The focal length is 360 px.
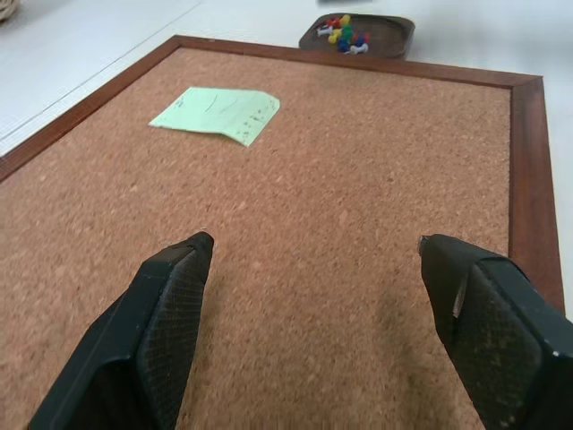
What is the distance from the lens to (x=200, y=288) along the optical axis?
0.342ft

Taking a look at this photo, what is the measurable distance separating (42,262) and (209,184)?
0.275 feet

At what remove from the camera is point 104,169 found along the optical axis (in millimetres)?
198

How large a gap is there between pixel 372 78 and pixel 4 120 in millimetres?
262

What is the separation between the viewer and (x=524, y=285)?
0.067m

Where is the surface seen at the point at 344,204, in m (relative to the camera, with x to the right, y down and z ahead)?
(0.027, -0.006, 0.168)

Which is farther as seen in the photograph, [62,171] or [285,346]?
[62,171]

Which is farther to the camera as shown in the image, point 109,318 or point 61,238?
point 61,238

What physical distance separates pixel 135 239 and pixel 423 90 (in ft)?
0.652

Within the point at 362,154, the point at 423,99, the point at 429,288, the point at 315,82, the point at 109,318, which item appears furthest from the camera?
the point at 315,82

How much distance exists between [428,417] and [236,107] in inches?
7.70

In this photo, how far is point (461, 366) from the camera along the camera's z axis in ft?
0.259

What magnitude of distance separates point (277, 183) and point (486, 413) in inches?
5.21

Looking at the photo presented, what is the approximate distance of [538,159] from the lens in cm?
17.6

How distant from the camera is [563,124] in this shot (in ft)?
0.639

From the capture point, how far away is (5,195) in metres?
0.189

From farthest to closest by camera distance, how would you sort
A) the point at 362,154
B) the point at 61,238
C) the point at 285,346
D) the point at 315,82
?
1. the point at 315,82
2. the point at 362,154
3. the point at 61,238
4. the point at 285,346

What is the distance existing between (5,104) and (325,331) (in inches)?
11.52

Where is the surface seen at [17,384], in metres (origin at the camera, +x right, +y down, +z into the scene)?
(-0.094, 0.059, 0.121)

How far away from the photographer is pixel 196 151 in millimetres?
204

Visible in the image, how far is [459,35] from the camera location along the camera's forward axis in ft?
0.914

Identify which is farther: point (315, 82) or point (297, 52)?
point (297, 52)

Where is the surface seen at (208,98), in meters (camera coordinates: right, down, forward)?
(-0.054, -0.081, 0.240)
